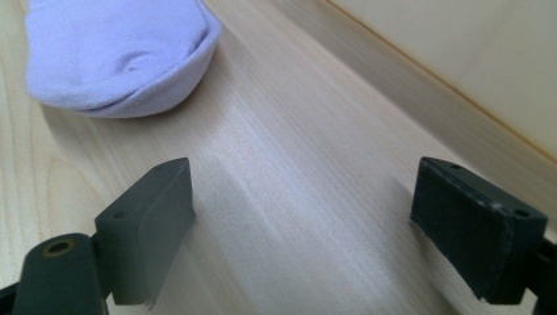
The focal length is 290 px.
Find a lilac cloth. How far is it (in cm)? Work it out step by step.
Position in the image: (121, 51)
Edges: (29, 59), (209, 59)
Span in pixels = 209 - 29 = 180 px
True span ≈ 7.7 cm
Depth = focal length × true span / span in pixels = 290 × 7.7 / 180 = 12.4 cm
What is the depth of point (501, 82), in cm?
10.7
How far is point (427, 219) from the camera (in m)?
0.081
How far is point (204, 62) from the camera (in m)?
0.120
